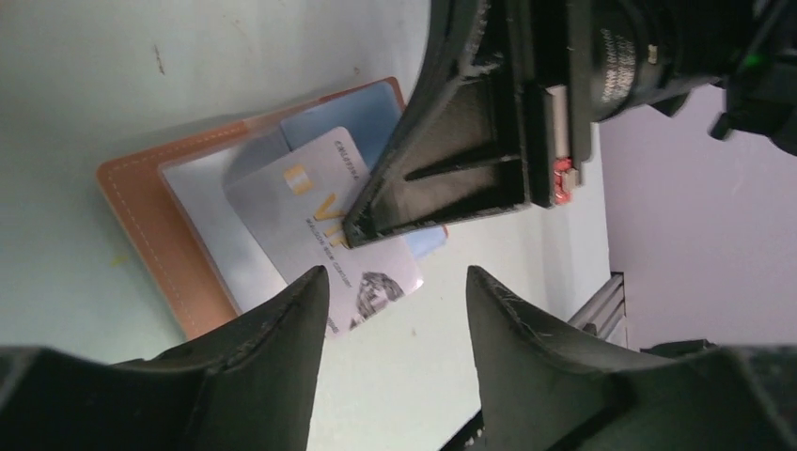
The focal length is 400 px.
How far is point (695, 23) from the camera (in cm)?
17.5
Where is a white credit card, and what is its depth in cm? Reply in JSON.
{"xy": [291, 199], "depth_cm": 16.6}
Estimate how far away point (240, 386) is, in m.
0.07
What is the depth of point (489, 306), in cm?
10.9
